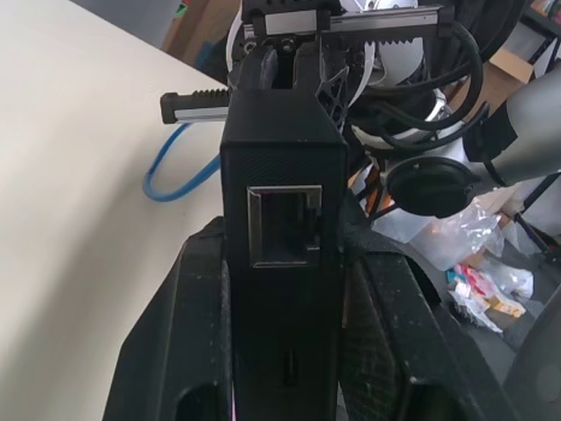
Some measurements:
1. For this photo, is point (243, 95) or point (419, 161) closer to the camera?
Point (243, 95).
2. What's the depth to point (105, 248)?
Roughly 0.265 metres.
3. Give the range difference of point (55, 119) relative to point (112, 398).
Roughly 0.280 metres.
4. What's the distance from my viewpoint to point (285, 191)?
Roughly 0.077 metres.
5. Find the depth of point (208, 325).
Roughly 0.065 metres.
